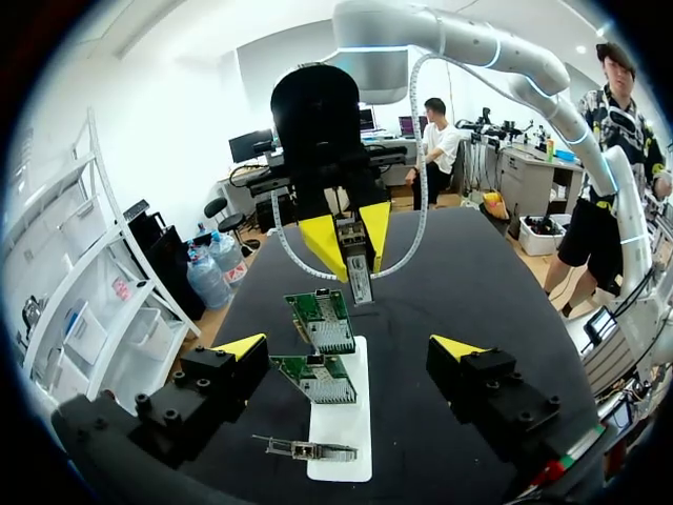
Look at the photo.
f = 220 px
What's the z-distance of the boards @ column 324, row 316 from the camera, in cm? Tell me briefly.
Roughly 24.5 centimeters.

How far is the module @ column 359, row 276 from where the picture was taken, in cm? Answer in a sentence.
The module @ column 359, row 276 sits about 13.4 centimeters away.

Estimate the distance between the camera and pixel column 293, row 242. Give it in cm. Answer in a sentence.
That's 62.8 centimeters.

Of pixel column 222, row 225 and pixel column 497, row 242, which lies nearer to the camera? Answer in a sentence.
Pixel column 497, row 242 sits closer.

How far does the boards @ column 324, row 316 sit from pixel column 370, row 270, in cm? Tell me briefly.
Roughly 13.2 centimeters.

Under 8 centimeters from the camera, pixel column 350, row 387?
no

